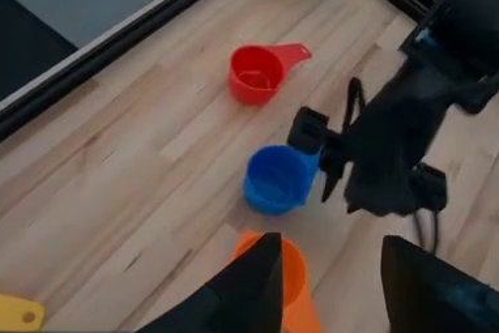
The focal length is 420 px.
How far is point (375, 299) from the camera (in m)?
0.53
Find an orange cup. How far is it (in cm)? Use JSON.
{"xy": [301, 320], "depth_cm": 44.4}
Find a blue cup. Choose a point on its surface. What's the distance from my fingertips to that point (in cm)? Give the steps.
Where the fingertips would meet: at (341, 260), depth ≈ 11.0 cm
Blue cup: at (280, 167), depth ≈ 51.9 cm
Forward = object depth - fingertip depth = 51.9 - 11.0 = 40.9 cm
Right of the fingertips ≈ -3.7 cm
Down from the fingertips ≈ -4.2 cm
Total distance = sqrt(forward^2 + right^2 + down^2) = sqrt(40.9^2 + (-3.7)^2 + (-4.2)^2) = 41.3 cm
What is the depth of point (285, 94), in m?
0.62
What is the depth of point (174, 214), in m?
0.50
